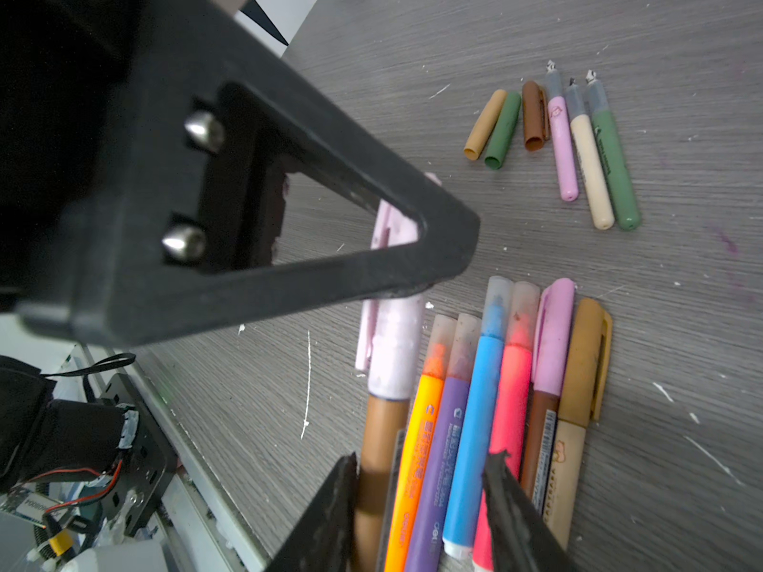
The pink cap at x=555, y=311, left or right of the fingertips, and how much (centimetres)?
Estimate: 7.0 centimetres to the right.

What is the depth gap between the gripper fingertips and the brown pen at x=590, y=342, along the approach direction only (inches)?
2.6 inches from the fingertips.

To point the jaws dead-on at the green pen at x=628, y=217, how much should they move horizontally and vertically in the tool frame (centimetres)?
Move 11.3 centimetres to the right and 4.2 centimetres up.

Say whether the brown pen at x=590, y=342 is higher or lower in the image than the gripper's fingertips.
The brown pen at x=590, y=342 is higher in the image.

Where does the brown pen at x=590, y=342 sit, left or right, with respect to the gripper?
Going by the photo, right.

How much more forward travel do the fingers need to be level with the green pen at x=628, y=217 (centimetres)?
The green pen at x=628, y=217: 10.9 centimetres.

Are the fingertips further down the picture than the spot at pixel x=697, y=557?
No.

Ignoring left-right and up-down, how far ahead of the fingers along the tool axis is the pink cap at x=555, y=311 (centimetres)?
Approximately 8.3 centimetres.

